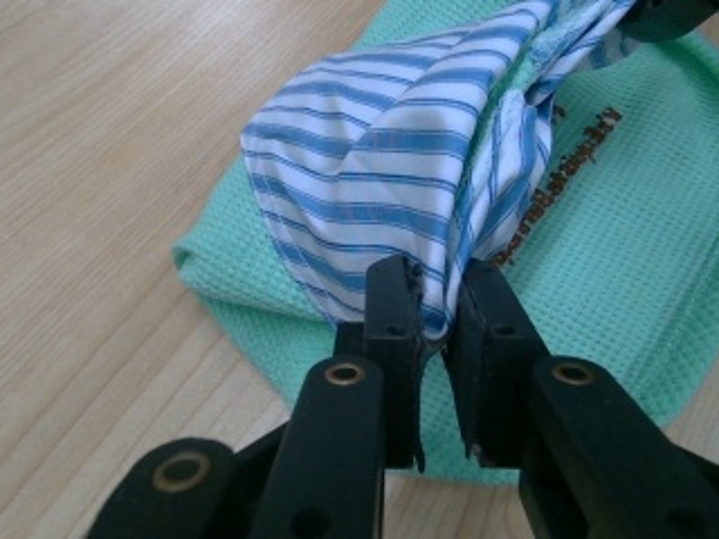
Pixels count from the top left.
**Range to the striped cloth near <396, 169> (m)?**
0.097m

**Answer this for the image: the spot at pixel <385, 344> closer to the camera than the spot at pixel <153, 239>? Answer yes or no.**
Yes

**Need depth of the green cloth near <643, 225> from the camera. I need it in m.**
0.155m

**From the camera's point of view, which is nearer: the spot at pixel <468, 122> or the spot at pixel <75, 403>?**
The spot at pixel <468, 122>

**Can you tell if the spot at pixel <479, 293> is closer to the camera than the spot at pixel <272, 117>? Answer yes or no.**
Yes

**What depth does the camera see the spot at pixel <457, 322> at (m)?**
0.091m

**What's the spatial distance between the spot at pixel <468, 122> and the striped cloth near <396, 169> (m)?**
0.016m

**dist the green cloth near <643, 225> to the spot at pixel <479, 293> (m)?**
0.101m

